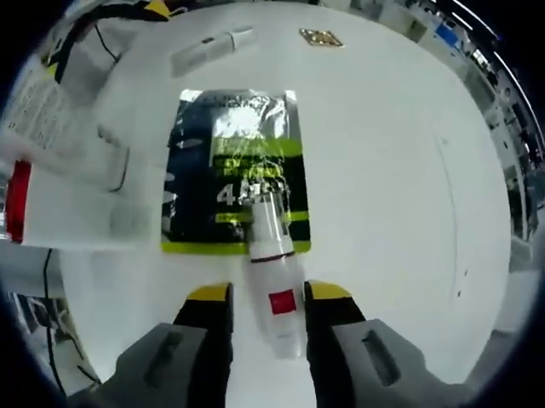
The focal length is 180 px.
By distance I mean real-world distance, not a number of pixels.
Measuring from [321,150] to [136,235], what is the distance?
0.615ft

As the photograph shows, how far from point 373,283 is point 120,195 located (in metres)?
0.259

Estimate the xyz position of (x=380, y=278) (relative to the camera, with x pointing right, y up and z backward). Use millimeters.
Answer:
(101, -67, -132)

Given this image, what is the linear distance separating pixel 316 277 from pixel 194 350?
108 millimetres

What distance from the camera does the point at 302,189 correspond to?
0.141 meters

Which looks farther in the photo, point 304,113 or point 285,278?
point 304,113

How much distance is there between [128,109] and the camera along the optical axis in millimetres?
161

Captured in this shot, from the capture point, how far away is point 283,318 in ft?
0.321

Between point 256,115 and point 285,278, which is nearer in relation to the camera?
point 285,278

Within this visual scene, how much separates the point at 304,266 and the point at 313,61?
0.810 feet

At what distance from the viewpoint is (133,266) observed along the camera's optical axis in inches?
5.02

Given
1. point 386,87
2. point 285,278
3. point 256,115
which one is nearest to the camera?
point 285,278

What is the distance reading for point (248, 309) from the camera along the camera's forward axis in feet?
0.413

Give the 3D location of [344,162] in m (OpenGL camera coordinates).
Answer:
(0.068, 0.038, -0.151)

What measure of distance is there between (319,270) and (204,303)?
0.298 feet

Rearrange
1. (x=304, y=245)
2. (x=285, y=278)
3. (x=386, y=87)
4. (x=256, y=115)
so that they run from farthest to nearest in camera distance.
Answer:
(x=386, y=87) > (x=256, y=115) > (x=304, y=245) > (x=285, y=278)

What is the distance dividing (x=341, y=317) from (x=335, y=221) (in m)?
0.087

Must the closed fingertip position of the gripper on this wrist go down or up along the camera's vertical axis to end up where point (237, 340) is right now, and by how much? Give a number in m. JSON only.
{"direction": "down", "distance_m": 0.060}

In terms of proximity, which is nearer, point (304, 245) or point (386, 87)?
point (304, 245)

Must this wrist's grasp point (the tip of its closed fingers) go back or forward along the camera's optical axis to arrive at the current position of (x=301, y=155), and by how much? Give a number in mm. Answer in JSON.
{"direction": "forward", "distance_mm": 21}

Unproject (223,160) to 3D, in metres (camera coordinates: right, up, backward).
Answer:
(-0.037, 0.036, -0.141)

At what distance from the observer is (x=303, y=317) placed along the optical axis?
98mm

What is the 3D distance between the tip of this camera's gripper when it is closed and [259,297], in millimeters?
26

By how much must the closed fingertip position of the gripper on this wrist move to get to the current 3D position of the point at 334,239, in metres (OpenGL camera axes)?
(0.041, 0.027, -0.010)

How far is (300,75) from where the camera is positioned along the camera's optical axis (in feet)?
0.565

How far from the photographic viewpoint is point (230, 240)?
5.19 inches

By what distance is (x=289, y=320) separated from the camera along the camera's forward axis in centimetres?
9.8
